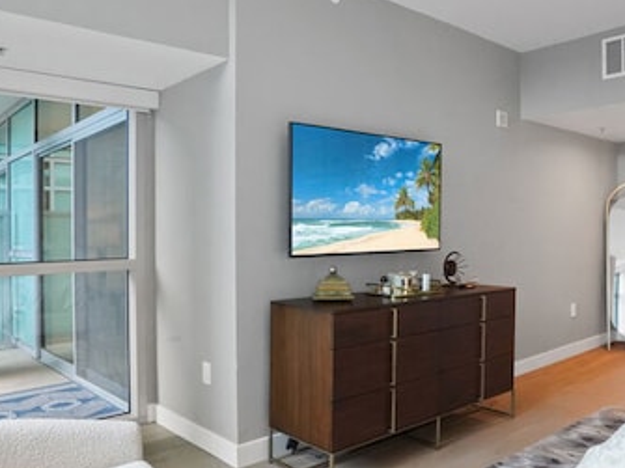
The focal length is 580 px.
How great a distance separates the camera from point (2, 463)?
6.41ft

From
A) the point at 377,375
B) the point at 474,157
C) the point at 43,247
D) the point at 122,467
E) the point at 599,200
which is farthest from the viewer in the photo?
the point at 599,200

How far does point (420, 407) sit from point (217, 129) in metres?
1.89

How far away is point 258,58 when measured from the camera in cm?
309

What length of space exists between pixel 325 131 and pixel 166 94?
1095mm

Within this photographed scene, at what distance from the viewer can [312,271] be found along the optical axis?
11.1 ft

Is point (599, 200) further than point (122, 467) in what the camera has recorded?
Yes

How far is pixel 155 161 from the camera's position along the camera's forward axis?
12.3 feet

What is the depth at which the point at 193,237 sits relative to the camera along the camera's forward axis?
3.40 metres

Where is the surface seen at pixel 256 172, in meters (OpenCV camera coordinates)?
(-0.30, -0.33, 3.11)

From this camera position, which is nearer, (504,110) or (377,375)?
(377,375)

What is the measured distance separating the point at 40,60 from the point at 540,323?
424cm

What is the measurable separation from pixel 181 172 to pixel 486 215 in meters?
2.33

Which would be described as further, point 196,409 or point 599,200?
point 599,200

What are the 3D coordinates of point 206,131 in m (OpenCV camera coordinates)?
(-0.59, -0.58, 3.26)

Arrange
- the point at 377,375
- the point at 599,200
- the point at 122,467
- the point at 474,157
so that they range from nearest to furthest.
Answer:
the point at 122,467
the point at 377,375
the point at 474,157
the point at 599,200

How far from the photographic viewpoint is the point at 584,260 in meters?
5.47

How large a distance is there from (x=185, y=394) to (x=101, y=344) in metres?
0.71

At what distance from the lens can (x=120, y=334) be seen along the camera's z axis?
3808mm

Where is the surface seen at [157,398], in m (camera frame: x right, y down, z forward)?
(-0.99, 1.05, 3.82)

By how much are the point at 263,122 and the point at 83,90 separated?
1.12 meters

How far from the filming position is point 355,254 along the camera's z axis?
11.6ft

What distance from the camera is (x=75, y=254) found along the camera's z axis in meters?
3.61
